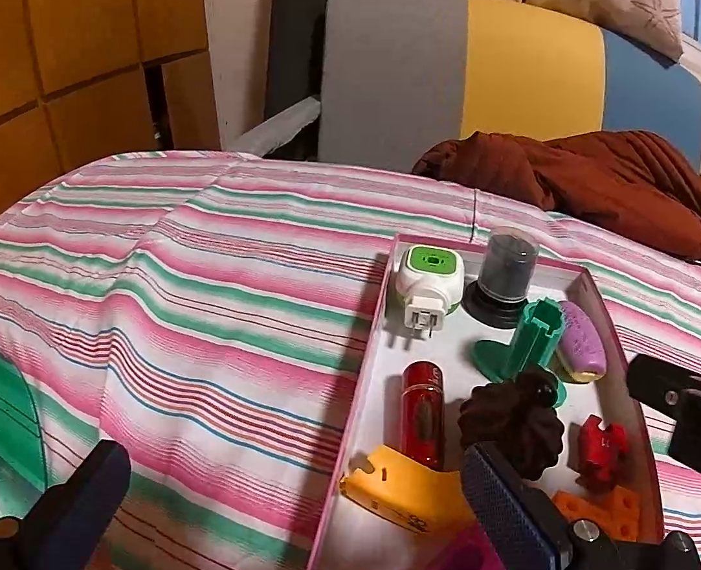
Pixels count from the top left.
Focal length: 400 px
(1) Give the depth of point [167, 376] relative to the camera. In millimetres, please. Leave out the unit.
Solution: 251
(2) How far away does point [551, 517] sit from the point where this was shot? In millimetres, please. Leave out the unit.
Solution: 68
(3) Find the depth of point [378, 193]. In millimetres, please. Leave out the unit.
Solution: 487
